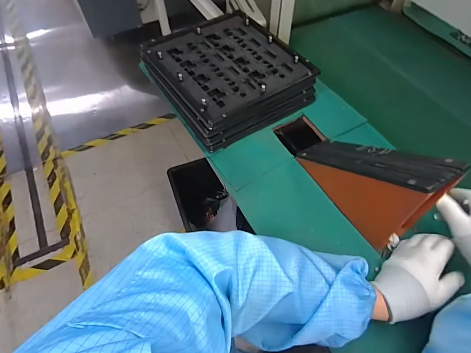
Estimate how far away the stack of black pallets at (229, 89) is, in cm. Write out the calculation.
Edges: (179, 116), (301, 55)
True size ≈ 30.2 cm
Apparent size = √((301 - 179)² + (116 - 55)²) = 136 px
Focal length ≈ 300 px
Depth = focal length × true size / apparent size = 300 × 30.2 / 136 = 66.6 cm
